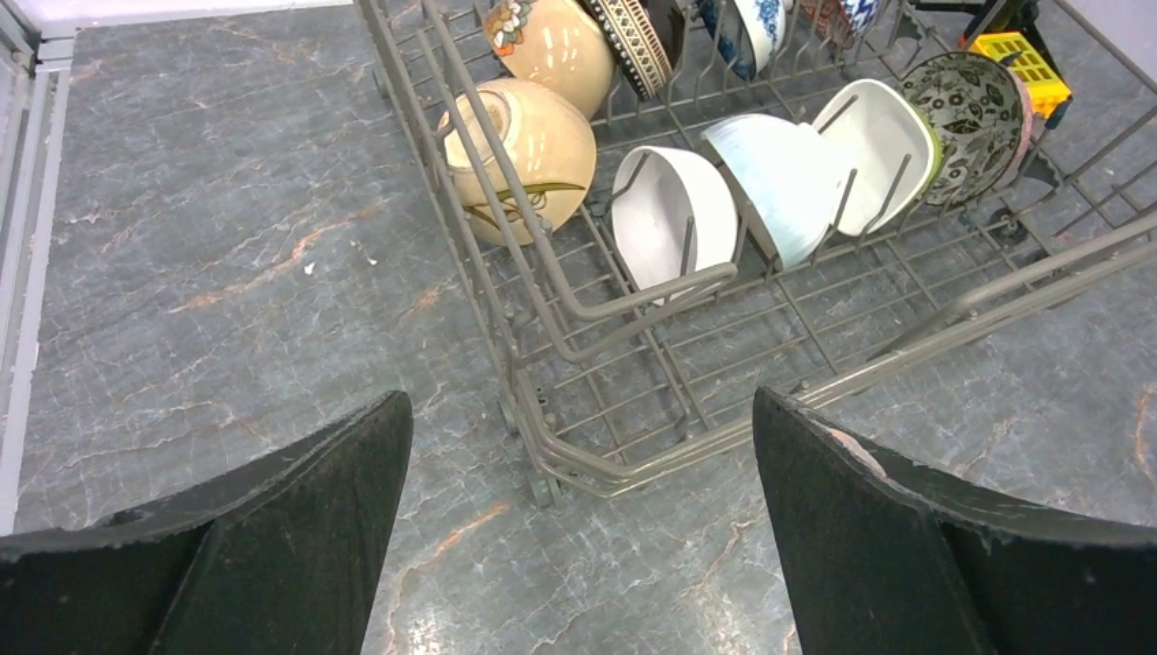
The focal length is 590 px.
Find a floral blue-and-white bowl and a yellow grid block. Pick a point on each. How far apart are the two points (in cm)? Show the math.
Floral blue-and-white bowl: pixel (741, 27), depth ≈ 47.5 cm
Yellow grid block: pixel (1002, 44), depth ≈ 62.0 cm
Gap across the image ≈ 32.1 cm
Depth gap = 62.0 - 47.5 = 14.5 cm
Straight-line distance = √(gap across the image² + depth gap²) = √(32.1² + 14.5²) = 35.2 cm
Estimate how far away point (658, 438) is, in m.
0.419
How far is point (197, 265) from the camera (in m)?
0.449
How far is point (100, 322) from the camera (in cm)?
42.1
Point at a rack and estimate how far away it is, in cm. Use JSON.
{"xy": [632, 371], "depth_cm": 44.2}
